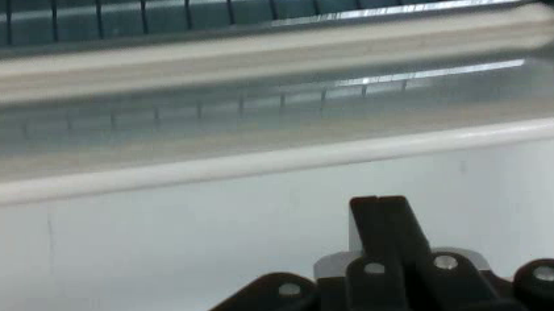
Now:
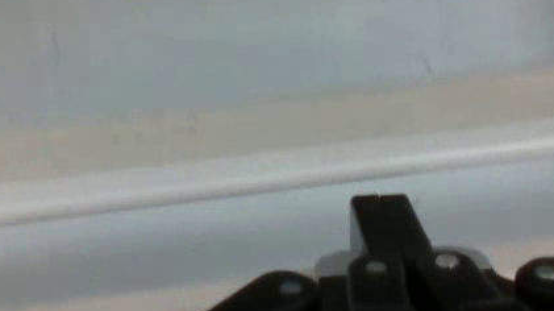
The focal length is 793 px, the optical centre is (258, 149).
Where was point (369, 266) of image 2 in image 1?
on the gripper
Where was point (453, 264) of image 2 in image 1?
on the gripper
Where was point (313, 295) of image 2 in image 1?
on the gripper
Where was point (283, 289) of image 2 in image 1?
on the gripper
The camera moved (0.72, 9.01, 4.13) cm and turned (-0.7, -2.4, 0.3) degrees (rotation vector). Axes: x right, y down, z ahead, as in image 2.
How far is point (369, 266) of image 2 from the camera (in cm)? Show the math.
In image 1: it moves with the camera, so can't triangulate
Estimated depth ~ 14.6 cm
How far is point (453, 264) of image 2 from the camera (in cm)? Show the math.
In image 1: it moves with the camera, so can't triangulate
Estimated depth ~ 14.6 cm
